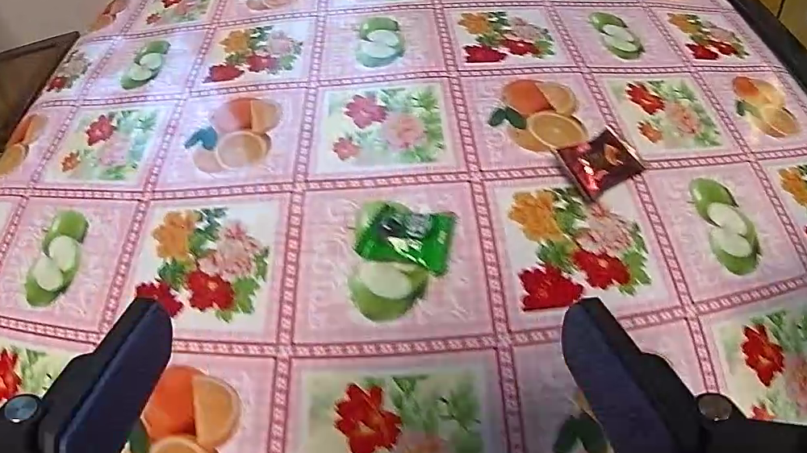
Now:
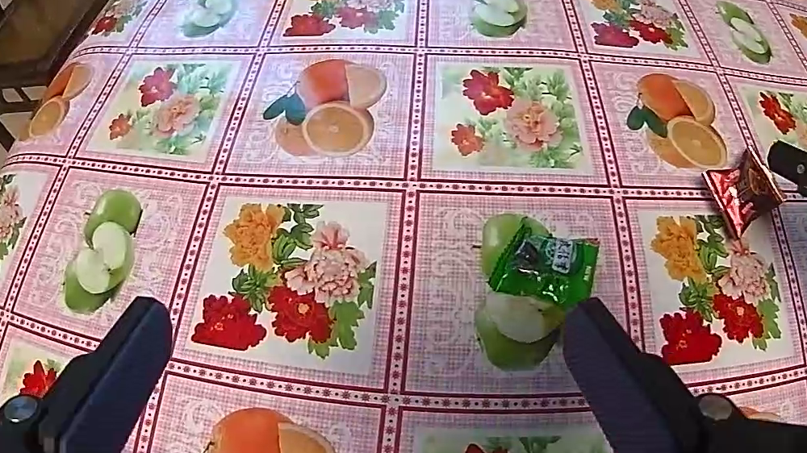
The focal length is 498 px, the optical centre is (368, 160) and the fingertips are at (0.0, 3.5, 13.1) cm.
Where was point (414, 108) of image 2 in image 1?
[304, 128]
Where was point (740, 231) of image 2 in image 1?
[596, 197]
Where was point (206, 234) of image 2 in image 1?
[138, 237]
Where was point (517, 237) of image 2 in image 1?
[380, 215]
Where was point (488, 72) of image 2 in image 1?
[368, 95]
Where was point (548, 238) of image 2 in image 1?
[408, 214]
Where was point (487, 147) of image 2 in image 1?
[362, 152]
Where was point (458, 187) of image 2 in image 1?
[337, 184]
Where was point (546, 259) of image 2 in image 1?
[406, 230]
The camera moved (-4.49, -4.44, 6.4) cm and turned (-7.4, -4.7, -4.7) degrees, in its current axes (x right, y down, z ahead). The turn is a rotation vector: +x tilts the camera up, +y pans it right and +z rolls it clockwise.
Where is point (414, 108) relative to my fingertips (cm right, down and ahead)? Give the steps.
In image 1: (304, 128)
Lens distortion: small
With the camera's turn undone = (304, 128) rotated by (7.4, 4.7, 4.7) degrees = (350, 59)
Disparity in x = 350 - 414 = -64 px
Pixels from centre = 350 - 368 = -18 px
Depth = (focal length * move right - pixels from centre * move ahead) / disparity = (498 * (-4.49) - (-18) * 6.4) / (-64) = (-2236.02 - (-115.2)) / (-64) = -2120.82 / (-64) = 33.1 cm
Right of the camera = (x - centre x) * depth / focal length = (414 - 368) * 33.1 / 498 = 3.1 cm
Down from the camera = (y - centre y) * depth / focal length = (108 - 160) * 33.1 / 498 = -3.5 cm
From the fingertips = (right, down, depth) - fingertips = (3.1, -3.5, 33.1) - (0.0, 3.5, 13.1) = (3.1, -7.0, 20.0) cm
Between the fingers? no
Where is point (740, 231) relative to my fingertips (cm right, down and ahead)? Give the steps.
In image 1: (596, 197)
Lens distortion: too large to triangulate
Estimated depth: about 23.4 cm
Right of the camera: about 22.3 cm
Down from the camera: about 4.3 cm
From the fingertips = (right, down, depth) - fingertips = (22.3, 4.3, 23.4) - (0.0, 3.5, 13.1) = (22.3, 0.8, 10.3) cm
Between the fingers? no
